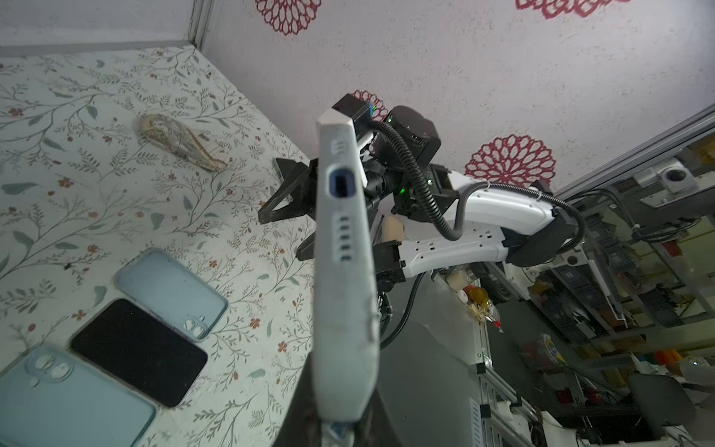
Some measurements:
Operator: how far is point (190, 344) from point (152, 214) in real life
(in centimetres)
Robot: around 21.1 centimetres
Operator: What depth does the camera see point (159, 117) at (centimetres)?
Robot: around 48.5 centimetres
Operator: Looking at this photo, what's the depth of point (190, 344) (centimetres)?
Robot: around 35.6 centimetres
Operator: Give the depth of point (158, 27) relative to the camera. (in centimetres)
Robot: around 64.5 centimetres
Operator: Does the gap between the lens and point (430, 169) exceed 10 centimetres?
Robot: yes
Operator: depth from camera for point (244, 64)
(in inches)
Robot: around 30.0 inches
